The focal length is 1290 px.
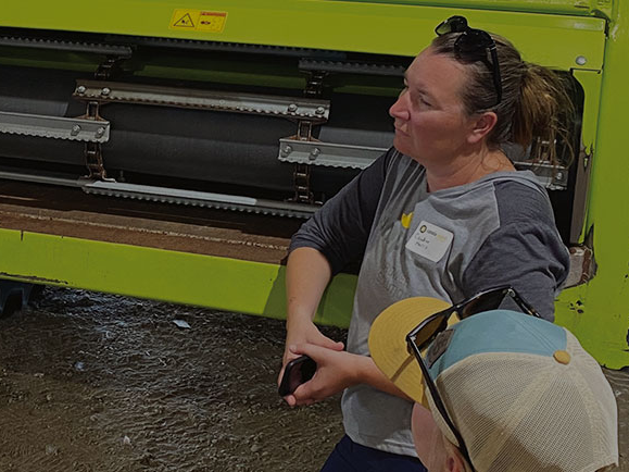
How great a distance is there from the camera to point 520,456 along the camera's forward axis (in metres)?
1.37

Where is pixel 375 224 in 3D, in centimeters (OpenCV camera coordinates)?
(10, -2, 218)

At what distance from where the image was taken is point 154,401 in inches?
132

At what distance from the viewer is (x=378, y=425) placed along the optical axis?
2054mm

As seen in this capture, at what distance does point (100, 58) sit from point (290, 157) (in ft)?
1.88

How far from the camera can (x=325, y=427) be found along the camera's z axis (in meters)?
3.29

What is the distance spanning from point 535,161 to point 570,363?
1104mm

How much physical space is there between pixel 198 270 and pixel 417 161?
25.2 inches

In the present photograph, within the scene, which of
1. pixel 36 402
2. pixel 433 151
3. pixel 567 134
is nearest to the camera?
pixel 433 151

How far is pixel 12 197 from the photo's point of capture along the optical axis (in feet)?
9.58

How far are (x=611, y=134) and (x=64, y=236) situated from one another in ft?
3.63

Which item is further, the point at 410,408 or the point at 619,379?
the point at 619,379

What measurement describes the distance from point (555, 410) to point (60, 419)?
2.06 m

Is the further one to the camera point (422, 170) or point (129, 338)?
point (129, 338)

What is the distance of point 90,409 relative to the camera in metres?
3.27

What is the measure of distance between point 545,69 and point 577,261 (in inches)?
17.1

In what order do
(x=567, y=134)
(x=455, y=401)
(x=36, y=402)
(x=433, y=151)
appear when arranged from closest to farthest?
(x=455, y=401) < (x=433, y=151) < (x=567, y=134) < (x=36, y=402)

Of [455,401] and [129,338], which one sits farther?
[129,338]

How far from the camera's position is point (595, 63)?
7.98ft

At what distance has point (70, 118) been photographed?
279 centimetres

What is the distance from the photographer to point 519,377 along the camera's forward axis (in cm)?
138

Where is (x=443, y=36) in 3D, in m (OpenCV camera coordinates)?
(0.20, -0.32, 2.07)

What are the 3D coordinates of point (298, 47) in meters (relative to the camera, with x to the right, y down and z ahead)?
(-0.03, -0.38, 2.60)
